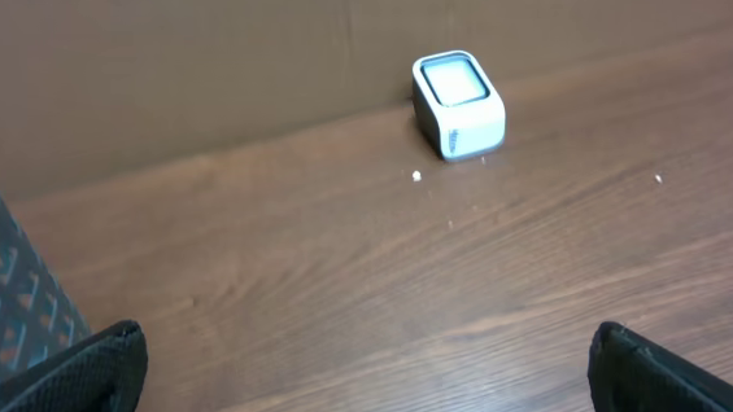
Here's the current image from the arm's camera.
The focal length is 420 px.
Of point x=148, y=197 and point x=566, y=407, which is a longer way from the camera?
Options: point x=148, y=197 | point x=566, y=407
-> point x=148, y=197
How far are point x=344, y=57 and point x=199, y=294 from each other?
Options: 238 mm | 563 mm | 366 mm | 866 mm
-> 366 mm
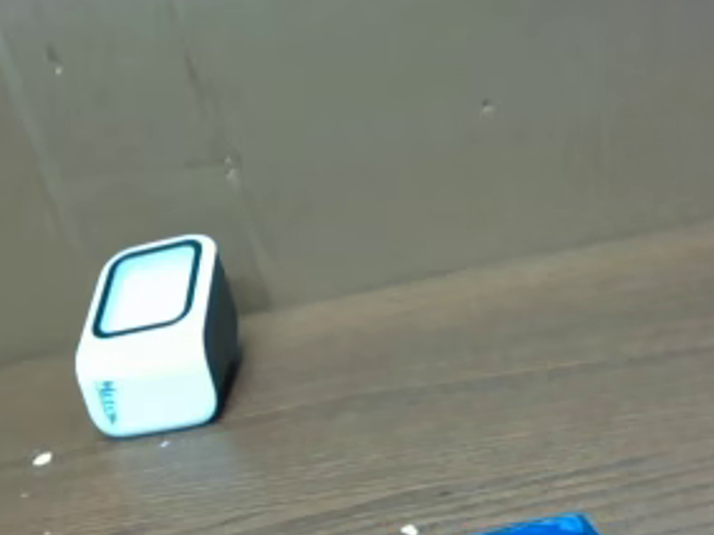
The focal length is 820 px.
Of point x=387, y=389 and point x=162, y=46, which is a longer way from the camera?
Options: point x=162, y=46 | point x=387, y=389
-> point x=162, y=46
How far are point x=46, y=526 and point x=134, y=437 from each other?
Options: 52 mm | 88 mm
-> 88 mm
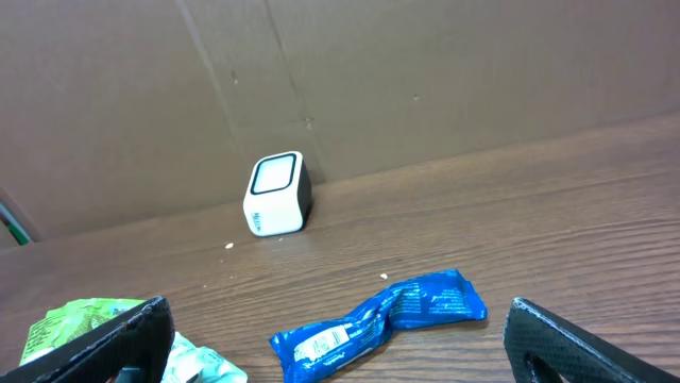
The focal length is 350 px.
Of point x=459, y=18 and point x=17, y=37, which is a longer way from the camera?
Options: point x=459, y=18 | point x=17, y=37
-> point x=17, y=37
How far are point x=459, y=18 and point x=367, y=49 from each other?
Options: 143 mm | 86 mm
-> 143 mm
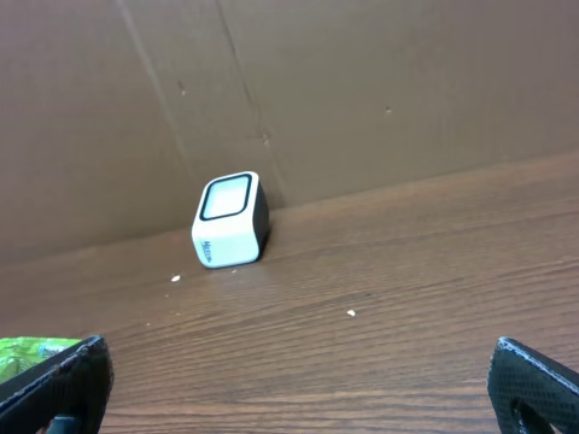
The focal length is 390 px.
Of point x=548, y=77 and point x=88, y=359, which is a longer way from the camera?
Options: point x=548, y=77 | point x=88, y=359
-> point x=548, y=77
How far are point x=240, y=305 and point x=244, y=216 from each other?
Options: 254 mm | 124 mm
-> 124 mm
